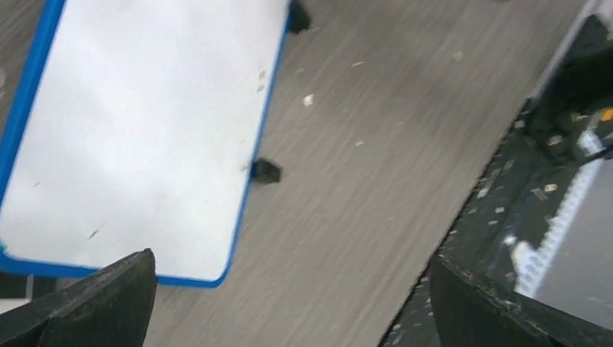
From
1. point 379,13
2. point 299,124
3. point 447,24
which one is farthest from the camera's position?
point 447,24

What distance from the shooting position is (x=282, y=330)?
1.290 ft

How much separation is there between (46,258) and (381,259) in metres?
0.308

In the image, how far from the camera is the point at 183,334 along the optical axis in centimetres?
36.1

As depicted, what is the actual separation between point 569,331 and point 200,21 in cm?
25.3

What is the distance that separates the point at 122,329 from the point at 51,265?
10.3cm

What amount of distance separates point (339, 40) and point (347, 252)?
198 mm

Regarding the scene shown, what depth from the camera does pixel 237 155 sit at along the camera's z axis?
0.353 meters

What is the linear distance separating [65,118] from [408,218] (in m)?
0.335

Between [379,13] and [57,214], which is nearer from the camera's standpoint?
[57,214]

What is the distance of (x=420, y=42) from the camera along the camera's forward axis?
1.607 ft

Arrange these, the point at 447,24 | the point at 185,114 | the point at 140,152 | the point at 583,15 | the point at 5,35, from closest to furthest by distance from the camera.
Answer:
the point at 140,152 → the point at 185,114 → the point at 5,35 → the point at 447,24 → the point at 583,15

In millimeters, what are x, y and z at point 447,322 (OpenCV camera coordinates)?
(39, 41, 128)

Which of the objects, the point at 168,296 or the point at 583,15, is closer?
the point at 168,296

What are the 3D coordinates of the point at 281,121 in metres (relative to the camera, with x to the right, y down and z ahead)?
(-0.023, -0.045, 0.418)

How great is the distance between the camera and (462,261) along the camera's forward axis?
474 millimetres

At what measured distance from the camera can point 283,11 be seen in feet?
1.297

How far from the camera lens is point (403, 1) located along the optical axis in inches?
19.18

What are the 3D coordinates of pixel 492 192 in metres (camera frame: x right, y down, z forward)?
(0.197, 0.021, 0.501)

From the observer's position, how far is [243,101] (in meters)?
0.350

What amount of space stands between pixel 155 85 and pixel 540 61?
472 mm

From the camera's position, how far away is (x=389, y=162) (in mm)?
456

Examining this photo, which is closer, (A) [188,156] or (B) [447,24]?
(A) [188,156]
